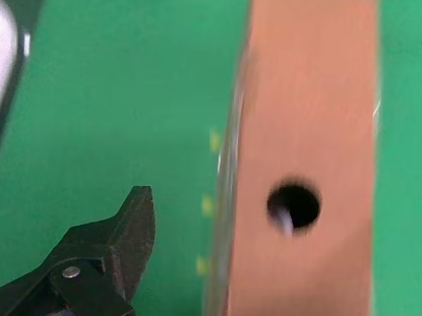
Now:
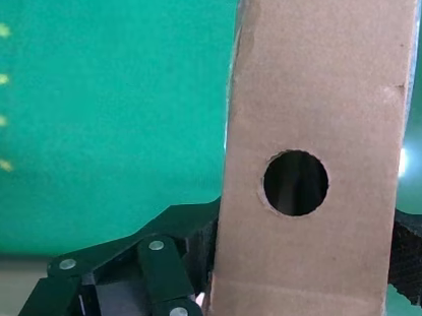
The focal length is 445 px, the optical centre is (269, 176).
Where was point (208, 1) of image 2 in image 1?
out of view
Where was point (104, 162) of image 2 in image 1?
out of view
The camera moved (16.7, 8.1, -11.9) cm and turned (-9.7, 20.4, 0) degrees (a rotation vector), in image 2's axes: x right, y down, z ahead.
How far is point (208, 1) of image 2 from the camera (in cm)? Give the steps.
In image 1: out of view, so can't triangulate
Depth by eye ~ 61.5 cm
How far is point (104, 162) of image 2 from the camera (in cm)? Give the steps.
In image 1: out of view, so can't triangulate
Depth by eye ~ 55.7 cm
